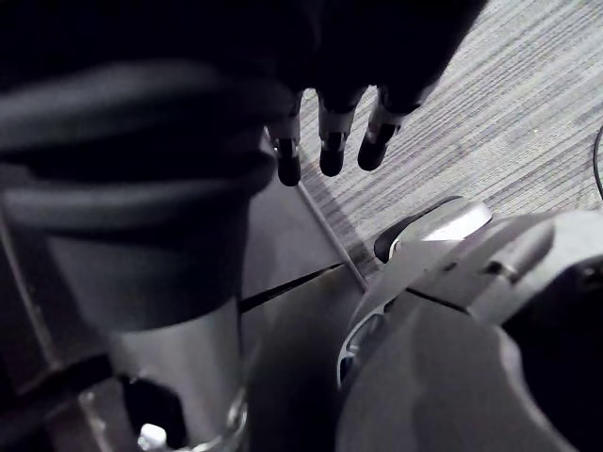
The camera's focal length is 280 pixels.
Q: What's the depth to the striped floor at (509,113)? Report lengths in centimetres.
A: approx. 52.0 centimetres
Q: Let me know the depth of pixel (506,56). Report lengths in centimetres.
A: approx. 51.6 centimetres
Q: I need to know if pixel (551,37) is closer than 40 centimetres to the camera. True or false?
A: false
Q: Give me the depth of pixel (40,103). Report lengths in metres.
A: approx. 0.038 metres
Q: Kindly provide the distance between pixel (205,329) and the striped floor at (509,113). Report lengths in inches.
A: approx. 26.1 inches
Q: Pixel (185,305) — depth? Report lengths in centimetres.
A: approx. 6.4 centimetres
